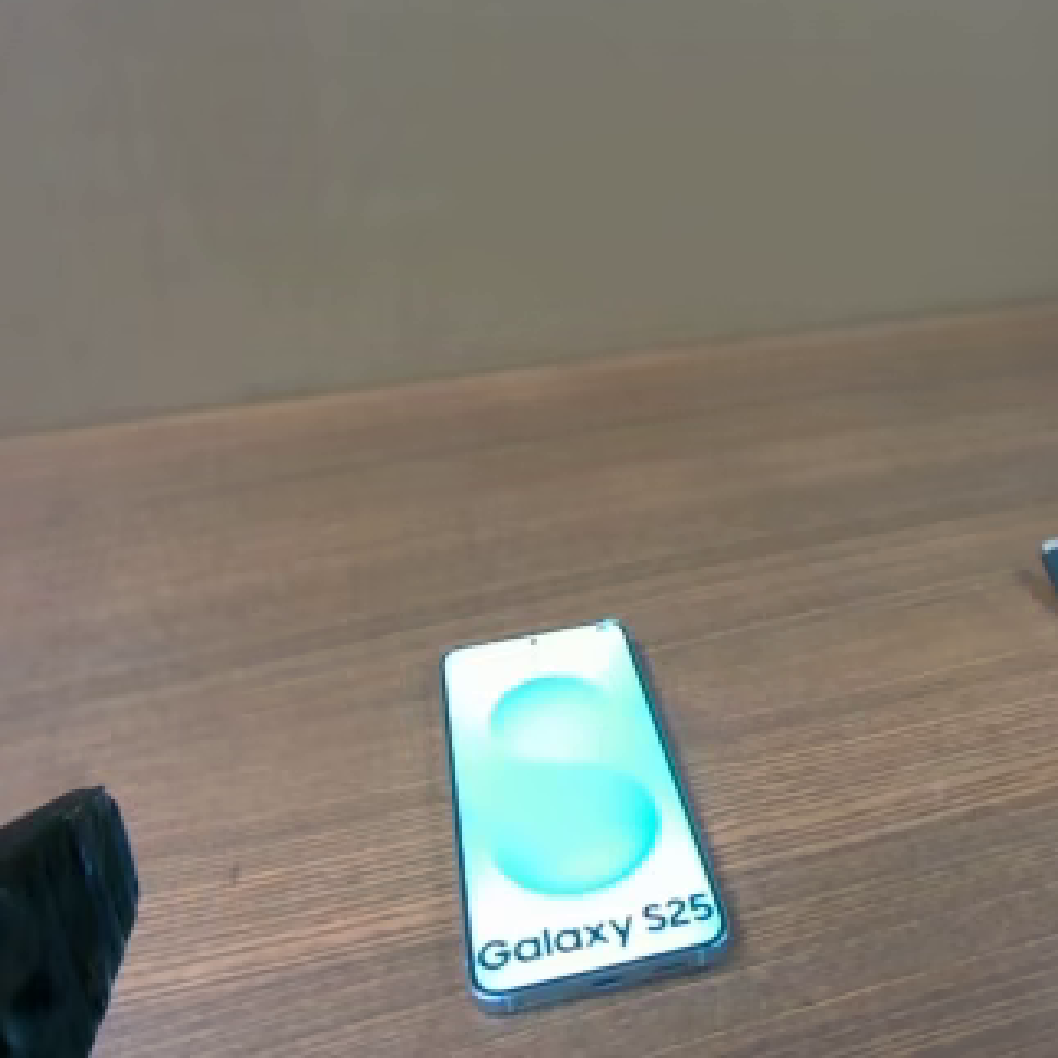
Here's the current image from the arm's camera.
The true width of the phone is 0.069 m.
The depth of the phone is 0.301 m.
